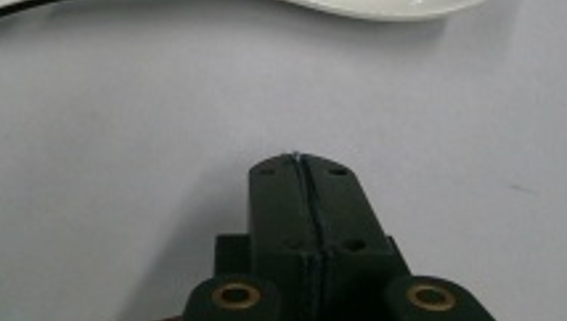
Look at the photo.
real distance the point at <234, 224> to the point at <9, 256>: 42 mm
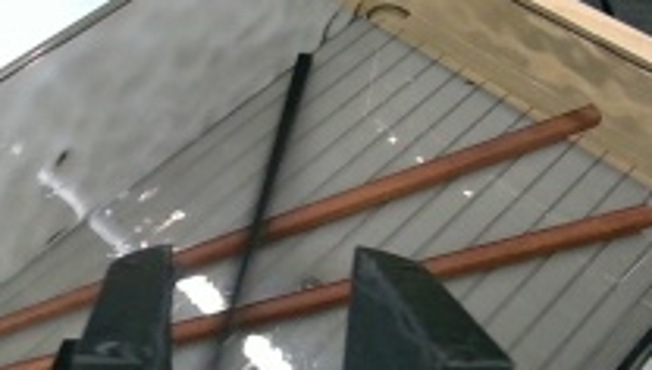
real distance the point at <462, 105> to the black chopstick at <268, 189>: 83 mm
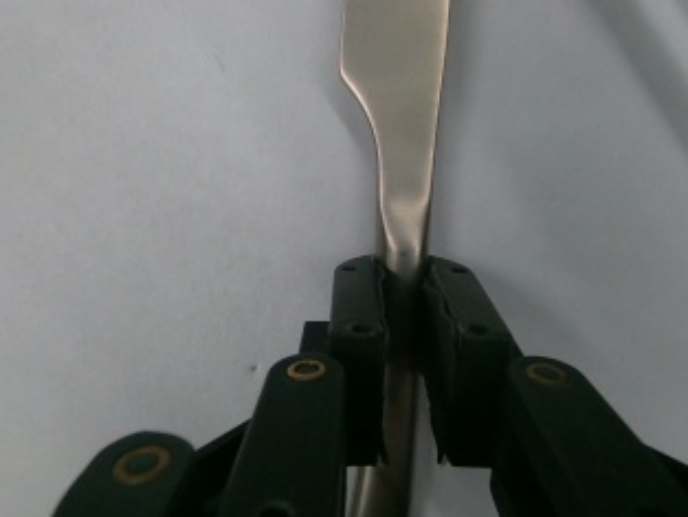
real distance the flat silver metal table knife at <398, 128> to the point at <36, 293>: 91 mm
